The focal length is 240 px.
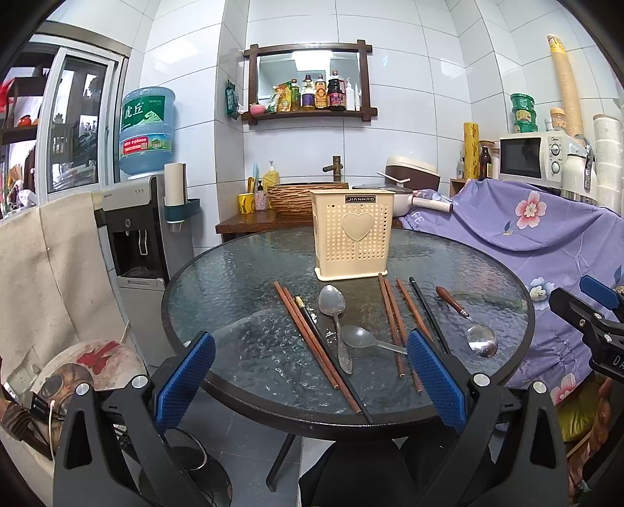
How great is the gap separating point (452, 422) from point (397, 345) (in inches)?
8.12

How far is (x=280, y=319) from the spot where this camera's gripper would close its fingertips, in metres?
0.194

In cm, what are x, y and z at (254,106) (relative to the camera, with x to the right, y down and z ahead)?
(-32.1, -87.1, 110.4)

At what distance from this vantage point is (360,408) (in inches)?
6.84

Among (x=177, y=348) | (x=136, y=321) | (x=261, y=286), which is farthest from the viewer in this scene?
(x=136, y=321)

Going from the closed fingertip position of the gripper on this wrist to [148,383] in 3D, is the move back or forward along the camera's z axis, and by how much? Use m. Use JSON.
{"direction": "back", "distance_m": 0.069}

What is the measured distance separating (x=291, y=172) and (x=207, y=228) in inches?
23.13

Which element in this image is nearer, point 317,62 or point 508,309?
point 508,309

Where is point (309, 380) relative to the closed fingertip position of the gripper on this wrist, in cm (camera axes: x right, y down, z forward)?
(-0.2, 8.0, 8.1)

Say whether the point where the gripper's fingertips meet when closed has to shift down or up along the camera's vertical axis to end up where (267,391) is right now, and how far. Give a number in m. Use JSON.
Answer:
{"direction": "down", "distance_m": 0.086}

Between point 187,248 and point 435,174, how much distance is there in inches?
50.85

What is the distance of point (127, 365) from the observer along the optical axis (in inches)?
12.78

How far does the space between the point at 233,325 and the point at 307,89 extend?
1.301 metres

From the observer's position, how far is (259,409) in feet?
0.571

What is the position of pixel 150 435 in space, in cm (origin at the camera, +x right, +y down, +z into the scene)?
(-4.4, 4.8, 4.1)

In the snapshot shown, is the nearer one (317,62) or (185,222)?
(185,222)

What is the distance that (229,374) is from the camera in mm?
216

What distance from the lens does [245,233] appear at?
99.6 cm

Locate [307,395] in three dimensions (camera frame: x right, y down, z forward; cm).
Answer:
(-0.4, 12.1, 19.4)

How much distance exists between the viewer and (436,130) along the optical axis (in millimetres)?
1173

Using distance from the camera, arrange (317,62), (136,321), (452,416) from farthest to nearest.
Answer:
(317,62) → (136,321) → (452,416)

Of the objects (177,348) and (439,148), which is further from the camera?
(439,148)

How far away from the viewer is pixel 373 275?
1.423ft

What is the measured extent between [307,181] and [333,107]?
17.99 inches

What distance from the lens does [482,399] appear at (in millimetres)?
52

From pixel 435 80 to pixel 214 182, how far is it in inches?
57.70

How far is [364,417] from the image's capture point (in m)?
0.163
